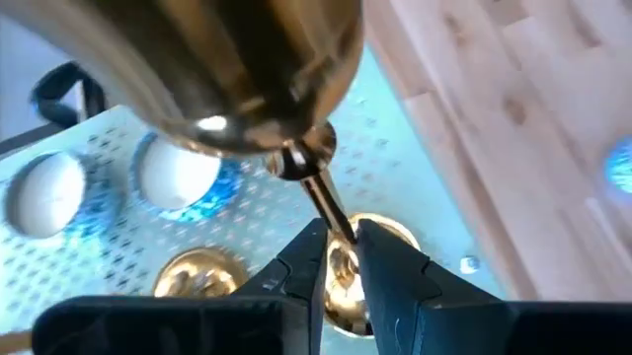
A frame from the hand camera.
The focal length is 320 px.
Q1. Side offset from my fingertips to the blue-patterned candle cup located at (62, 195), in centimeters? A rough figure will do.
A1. 16 centimeters left to line up with the blue-patterned candle cup located at (62, 195).

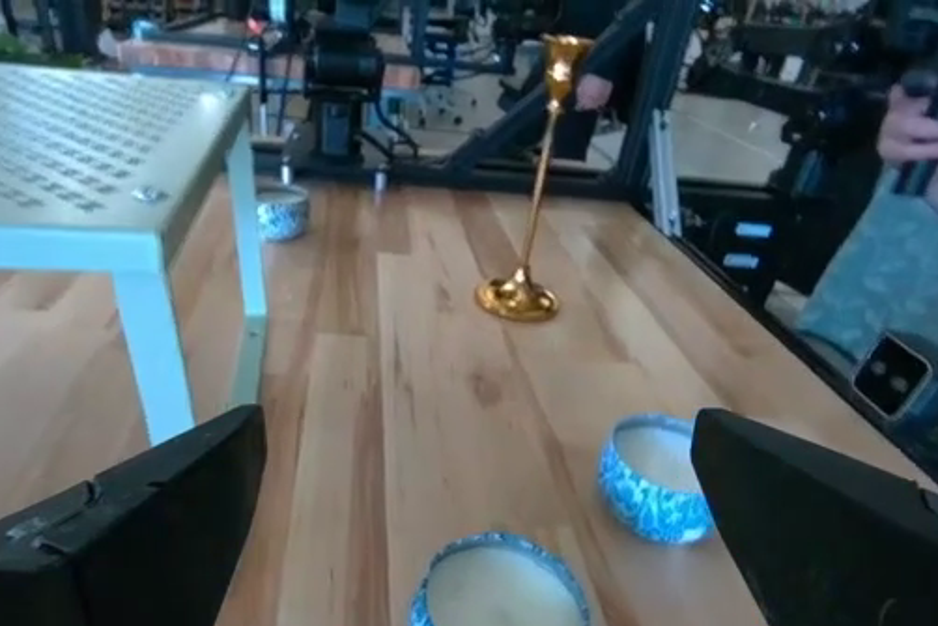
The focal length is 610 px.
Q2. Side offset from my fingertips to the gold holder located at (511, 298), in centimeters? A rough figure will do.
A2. 5 centimeters right to line up with the gold holder located at (511, 298).

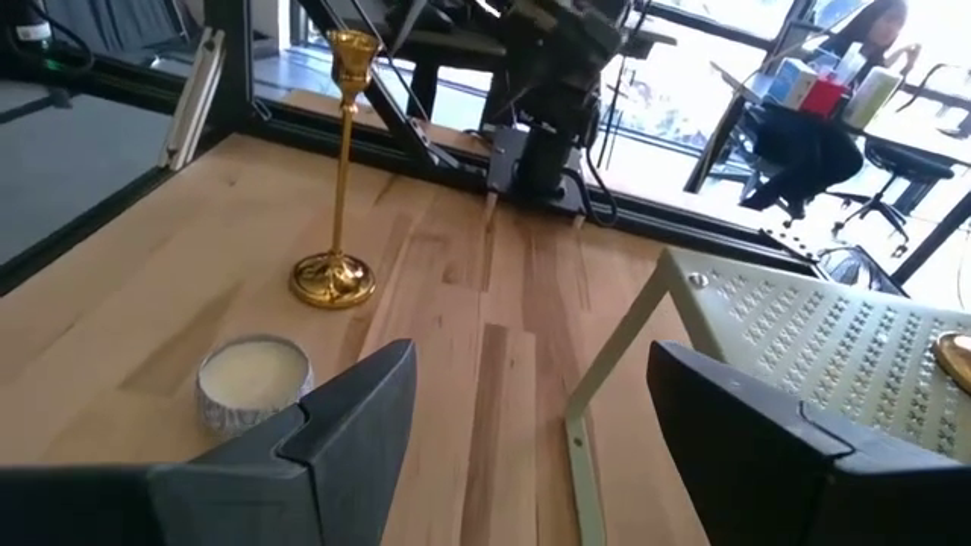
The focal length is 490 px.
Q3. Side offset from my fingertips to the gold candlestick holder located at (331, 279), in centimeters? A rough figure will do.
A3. 14 centimeters left to line up with the gold candlestick holder located at (331, 279).

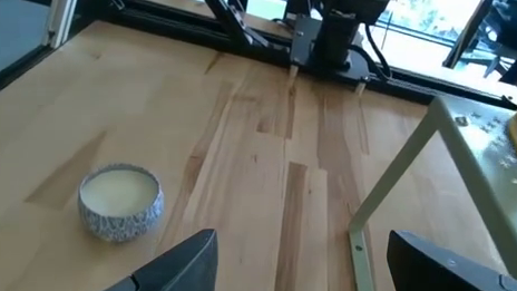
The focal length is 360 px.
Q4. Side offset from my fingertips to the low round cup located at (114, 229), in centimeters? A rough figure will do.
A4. 13 centimeters left to line up with the low round cup located at (114, 229).

